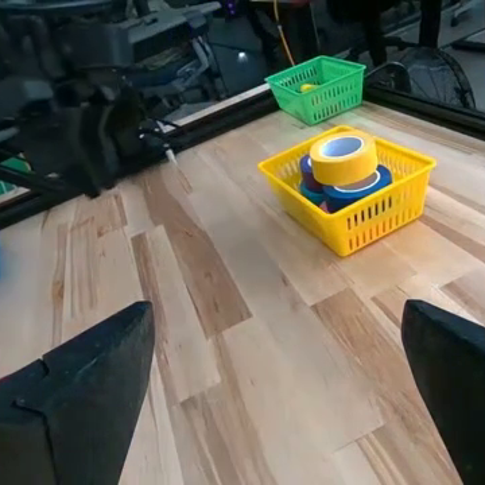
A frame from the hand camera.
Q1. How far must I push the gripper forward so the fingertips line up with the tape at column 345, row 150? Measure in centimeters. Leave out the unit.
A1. 32.1

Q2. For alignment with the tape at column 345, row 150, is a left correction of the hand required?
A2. no

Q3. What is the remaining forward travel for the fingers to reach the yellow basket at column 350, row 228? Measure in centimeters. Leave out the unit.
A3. 25.7

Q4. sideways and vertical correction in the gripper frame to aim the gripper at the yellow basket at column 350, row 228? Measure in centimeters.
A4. right: 8.1; down: 6.3

